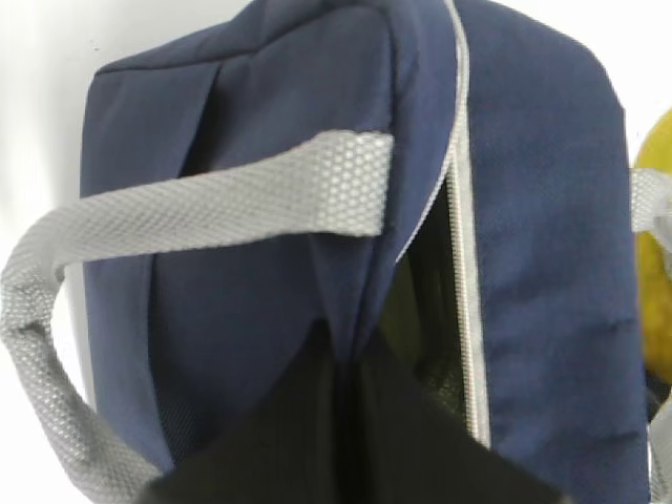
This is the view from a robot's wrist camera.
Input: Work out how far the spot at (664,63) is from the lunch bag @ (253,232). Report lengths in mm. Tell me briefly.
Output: About 509 mm.
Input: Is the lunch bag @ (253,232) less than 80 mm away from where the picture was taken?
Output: no
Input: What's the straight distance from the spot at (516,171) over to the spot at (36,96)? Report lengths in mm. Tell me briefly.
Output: About 256 mm.
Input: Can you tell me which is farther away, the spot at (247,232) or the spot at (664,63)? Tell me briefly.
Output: The spot at (664,63) sits farther back.
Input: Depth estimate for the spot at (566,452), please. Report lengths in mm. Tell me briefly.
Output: Roughly 128 mm.
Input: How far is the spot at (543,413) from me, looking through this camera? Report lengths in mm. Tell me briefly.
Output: 127 mm from the camera.
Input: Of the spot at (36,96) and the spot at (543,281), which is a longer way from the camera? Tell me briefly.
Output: The spot at (36,96) is the more distant one.
